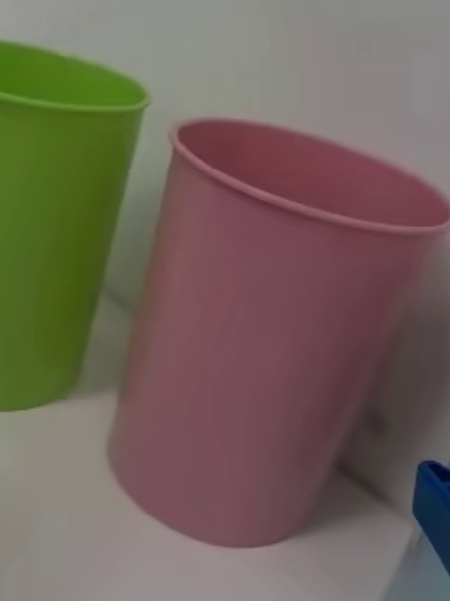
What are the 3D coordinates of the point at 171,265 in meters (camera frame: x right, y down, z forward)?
(-0.029, -0.019, 0.387)

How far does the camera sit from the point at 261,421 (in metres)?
0.394

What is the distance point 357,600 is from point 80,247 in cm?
27.2

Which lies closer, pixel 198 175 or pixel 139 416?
pixel 198 175

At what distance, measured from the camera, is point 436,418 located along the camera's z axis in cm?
48.8

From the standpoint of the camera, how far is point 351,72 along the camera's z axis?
1.544 ft

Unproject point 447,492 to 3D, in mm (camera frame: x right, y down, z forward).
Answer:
(40, 35, 133)

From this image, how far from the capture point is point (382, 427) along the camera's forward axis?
516 millimetres

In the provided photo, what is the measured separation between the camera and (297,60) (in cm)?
49.2

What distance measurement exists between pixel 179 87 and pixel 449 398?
306mm

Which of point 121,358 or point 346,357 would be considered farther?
point 121,358

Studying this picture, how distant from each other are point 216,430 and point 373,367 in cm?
9.4

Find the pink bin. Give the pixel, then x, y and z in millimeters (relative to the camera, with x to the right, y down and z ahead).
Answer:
[270,330], at (23, 15, 366)

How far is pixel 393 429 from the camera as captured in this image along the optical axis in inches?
20.09

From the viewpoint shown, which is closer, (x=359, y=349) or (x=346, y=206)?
(x=359, y=349)

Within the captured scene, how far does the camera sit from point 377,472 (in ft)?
1.727

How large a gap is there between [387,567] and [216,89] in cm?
35.5

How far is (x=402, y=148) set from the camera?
1.512 ft
